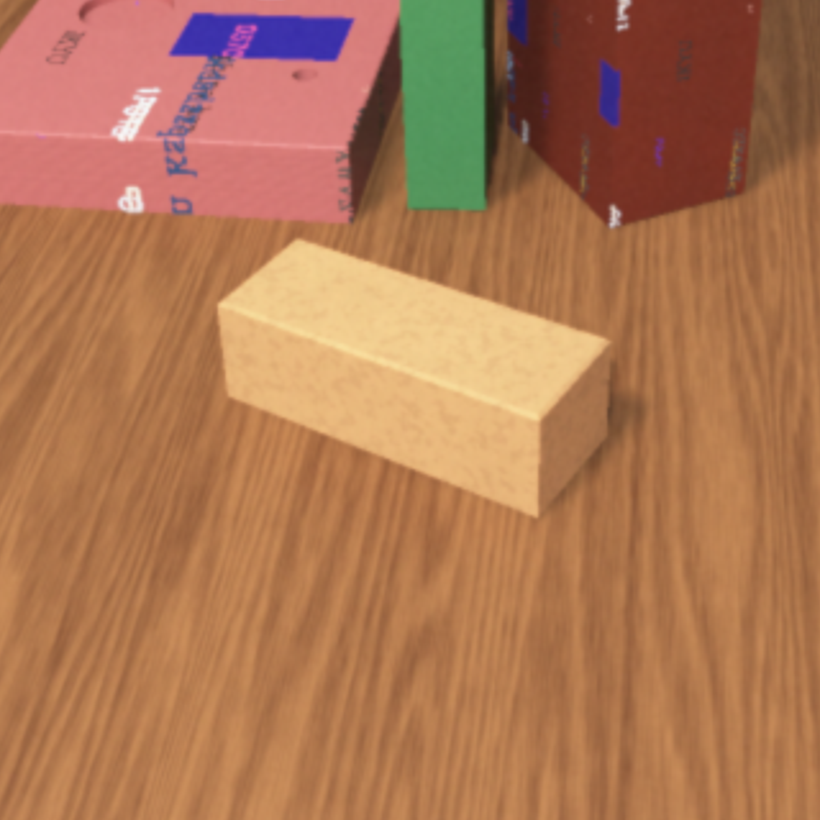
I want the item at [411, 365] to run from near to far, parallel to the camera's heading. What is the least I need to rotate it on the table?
56°
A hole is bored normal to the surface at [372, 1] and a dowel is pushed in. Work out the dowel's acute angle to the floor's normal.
0°
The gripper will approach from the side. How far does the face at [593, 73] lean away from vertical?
0°
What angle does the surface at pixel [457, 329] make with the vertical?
90°
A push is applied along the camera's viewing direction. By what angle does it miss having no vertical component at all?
39°
